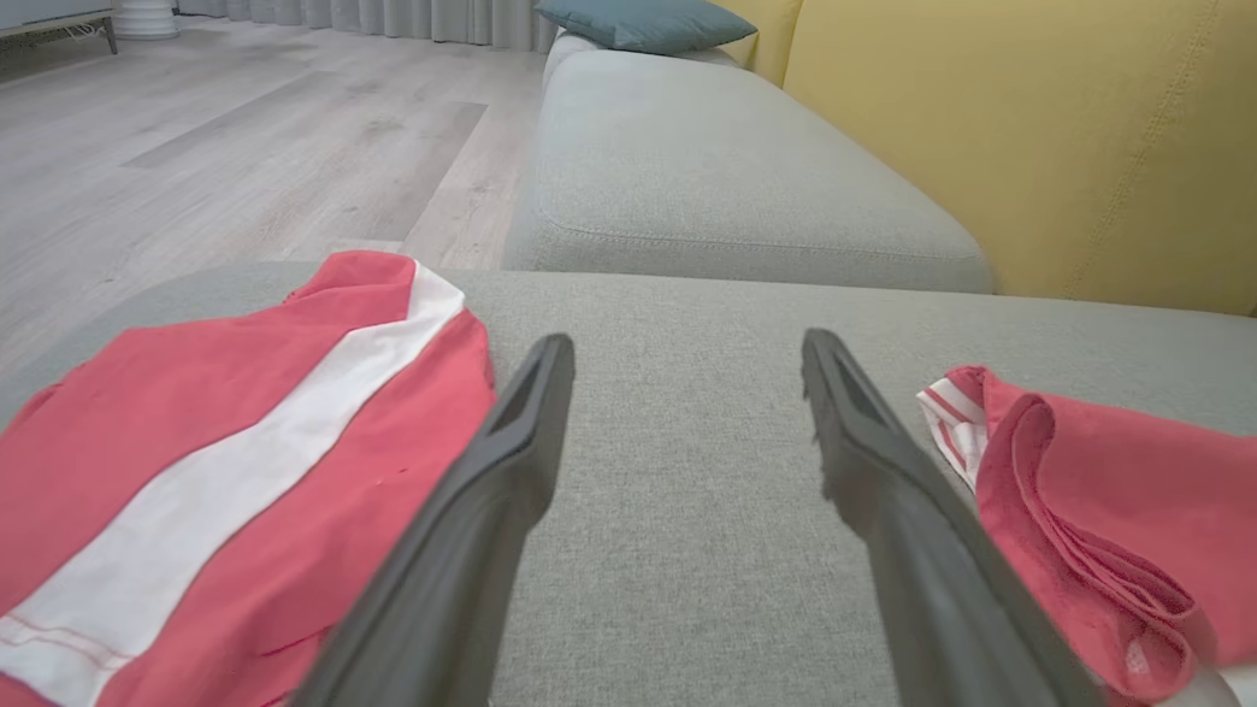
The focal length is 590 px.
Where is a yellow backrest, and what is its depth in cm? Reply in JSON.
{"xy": [1114, 100], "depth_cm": 59.4}
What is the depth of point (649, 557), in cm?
22.3
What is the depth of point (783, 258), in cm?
62.0
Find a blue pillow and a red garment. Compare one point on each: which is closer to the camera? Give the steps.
Blue pillow: at (632, 18), depth ≈ 154.0 cm
Red garment: at (1205, 548), depth ≈ 21.6 cm
Comparison: 21.6 < 154.0
Closer to the camera: red garment
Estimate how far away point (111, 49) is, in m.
2.210
